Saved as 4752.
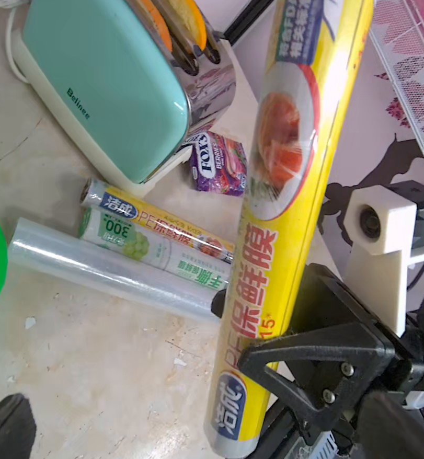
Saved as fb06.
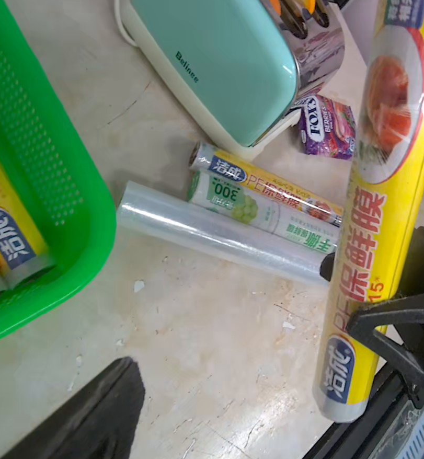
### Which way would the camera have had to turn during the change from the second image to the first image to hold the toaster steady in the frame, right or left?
left

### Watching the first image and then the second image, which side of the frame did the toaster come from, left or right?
left

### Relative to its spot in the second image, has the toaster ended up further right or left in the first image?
left

